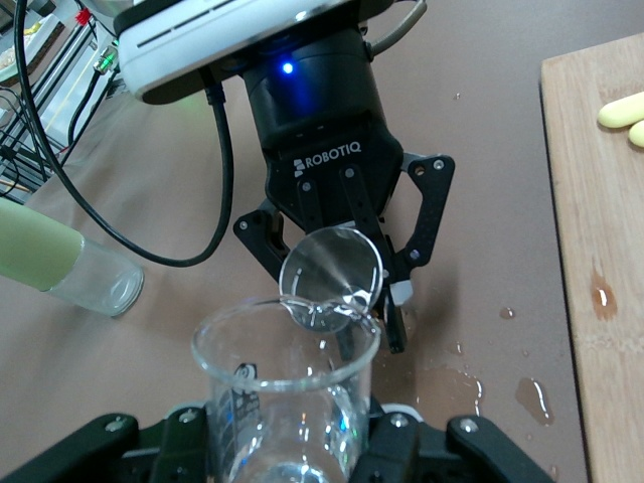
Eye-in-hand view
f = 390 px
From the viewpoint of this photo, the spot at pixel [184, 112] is 64.7 cm away.
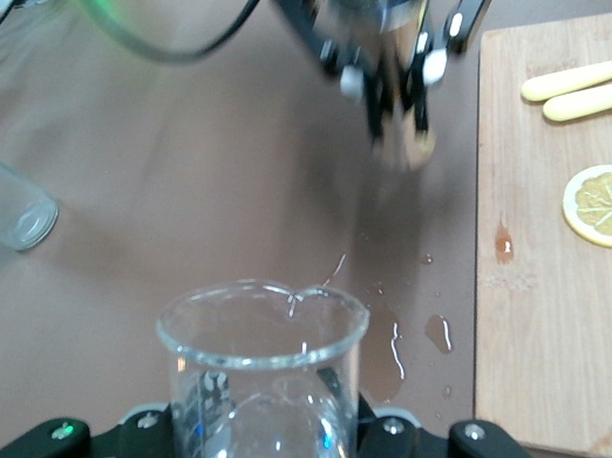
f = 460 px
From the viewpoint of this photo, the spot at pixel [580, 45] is 35.6 cm away.
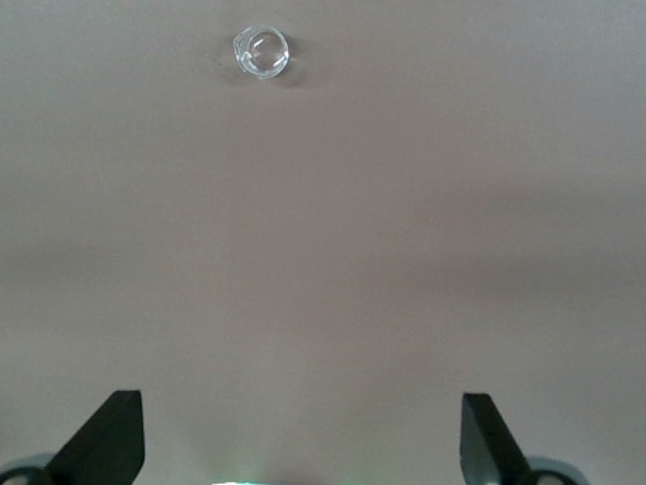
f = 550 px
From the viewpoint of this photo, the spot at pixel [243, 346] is 66.3 cm away.
